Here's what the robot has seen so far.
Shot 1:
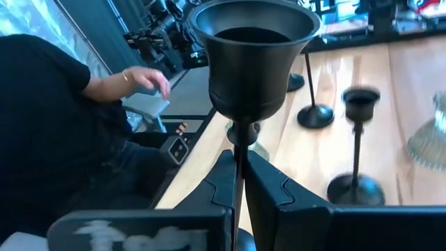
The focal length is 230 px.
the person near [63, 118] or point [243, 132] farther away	the person near [63, 118]
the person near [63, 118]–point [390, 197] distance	30.6 inches
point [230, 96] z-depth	3.3 inches
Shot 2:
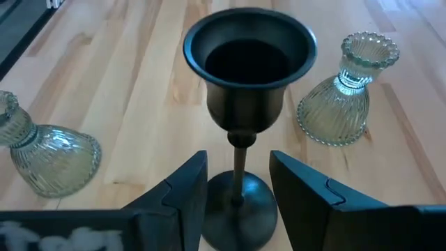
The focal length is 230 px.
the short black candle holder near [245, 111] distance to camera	2.3 inches
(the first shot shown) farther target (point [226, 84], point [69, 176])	point [69, 176]
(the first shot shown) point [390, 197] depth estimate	11.4 inches
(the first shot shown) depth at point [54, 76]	25.2 inches
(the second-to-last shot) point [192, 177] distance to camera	17.1 inches
